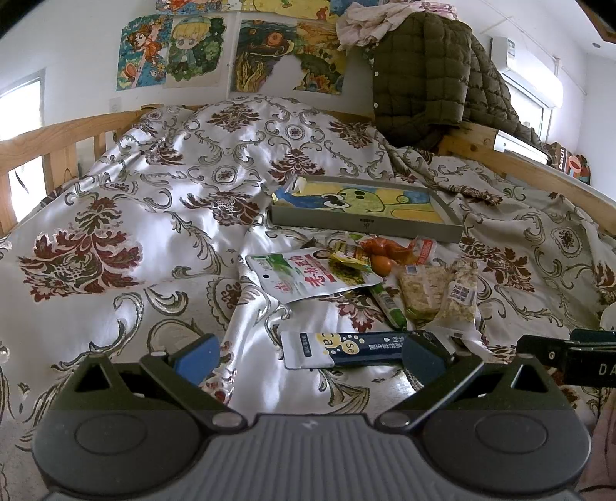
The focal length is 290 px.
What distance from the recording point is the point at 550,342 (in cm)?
13.2

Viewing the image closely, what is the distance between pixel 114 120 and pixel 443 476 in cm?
99.1

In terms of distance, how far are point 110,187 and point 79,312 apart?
252 mm

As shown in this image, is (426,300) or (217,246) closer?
(426,300)

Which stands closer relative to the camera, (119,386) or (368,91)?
(119,386)

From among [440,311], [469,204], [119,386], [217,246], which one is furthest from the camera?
[469,204]

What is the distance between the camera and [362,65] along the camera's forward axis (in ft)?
3.712

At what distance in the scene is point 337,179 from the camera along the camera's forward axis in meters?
0.696

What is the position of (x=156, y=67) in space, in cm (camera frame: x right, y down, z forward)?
(-69.5, -89.2, 89.8)

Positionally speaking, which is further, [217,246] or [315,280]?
[217,246]

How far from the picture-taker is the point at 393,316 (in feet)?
0.996

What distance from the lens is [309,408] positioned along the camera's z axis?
19.2 centimetres

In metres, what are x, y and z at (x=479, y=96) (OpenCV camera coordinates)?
(0.640, -0.651, 0.803)

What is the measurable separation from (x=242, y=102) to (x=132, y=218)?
2.403ft

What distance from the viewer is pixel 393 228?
47.5 centimetres

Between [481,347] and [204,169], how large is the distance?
66.5cm

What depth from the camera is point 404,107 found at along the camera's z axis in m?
0.926

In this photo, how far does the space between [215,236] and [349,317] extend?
215 mm

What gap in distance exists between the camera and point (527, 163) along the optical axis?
0.564 meters

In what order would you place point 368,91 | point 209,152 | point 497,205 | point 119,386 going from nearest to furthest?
1. point 119,386
2. point 497,205
3. point 209,152
4. point 368,91

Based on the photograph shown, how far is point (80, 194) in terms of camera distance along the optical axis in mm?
307

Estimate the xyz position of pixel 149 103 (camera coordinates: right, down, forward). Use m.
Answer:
(-0.735, -0.738, 0.980)

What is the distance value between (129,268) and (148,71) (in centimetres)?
120.3
